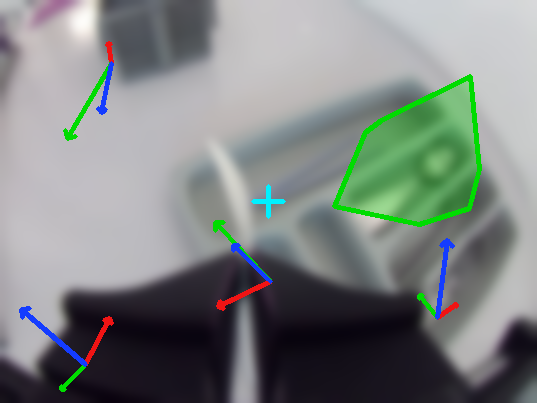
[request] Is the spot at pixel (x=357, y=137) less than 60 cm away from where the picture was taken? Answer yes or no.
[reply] yes
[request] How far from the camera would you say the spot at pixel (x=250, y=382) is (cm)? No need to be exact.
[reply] about 18 cm
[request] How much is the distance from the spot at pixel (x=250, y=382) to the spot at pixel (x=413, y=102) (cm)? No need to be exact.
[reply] about 40 cm
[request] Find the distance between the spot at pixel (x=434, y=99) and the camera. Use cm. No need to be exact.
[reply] about 28 cm
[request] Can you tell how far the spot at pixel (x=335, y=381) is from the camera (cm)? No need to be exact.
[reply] about 3 cm
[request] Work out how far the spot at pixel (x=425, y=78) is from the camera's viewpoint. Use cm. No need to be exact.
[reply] about 40 cm
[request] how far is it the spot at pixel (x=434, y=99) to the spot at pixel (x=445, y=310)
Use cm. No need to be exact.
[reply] about 27 cm
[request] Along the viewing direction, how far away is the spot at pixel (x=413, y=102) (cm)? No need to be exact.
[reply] about 31 cm
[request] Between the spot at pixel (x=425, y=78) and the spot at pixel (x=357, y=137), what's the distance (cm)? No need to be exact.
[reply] about 28 cm
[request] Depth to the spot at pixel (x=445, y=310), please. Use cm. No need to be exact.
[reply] about 21 cm
